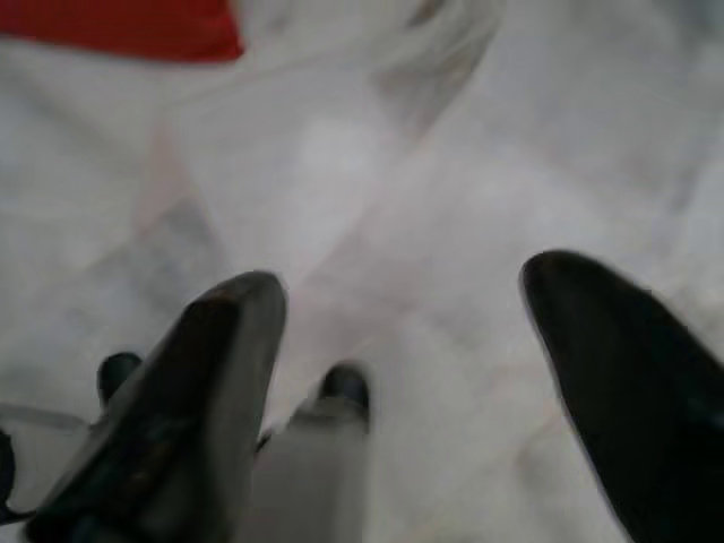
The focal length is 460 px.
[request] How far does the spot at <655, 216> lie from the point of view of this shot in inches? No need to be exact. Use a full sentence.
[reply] The distance between the camera and the spot at <655, 216> comes out to 25 in.
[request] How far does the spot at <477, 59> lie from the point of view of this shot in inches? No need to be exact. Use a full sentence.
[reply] The distance between the camera and the spot at <477, 59> comes out to 25 in.
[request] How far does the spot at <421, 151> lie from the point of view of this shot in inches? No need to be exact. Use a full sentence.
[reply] The distance between the camera and the spot at <421, 151> comes out to 24 in.
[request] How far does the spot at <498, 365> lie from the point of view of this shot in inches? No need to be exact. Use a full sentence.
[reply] The distance between the camera and the spot at <498, 365> comes out to 24 in.
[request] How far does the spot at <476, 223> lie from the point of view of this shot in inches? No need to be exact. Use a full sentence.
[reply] The distance between the camera and the spot at <476, 223> comes out to 24 in.
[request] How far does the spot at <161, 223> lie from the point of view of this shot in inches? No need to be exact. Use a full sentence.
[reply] The distance between the camera and the spot at <161, 223> comes out to 25 in.
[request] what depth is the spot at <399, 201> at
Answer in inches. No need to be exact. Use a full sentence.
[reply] Looking through the camera, the spot at <399, 201> is about 24 in away.
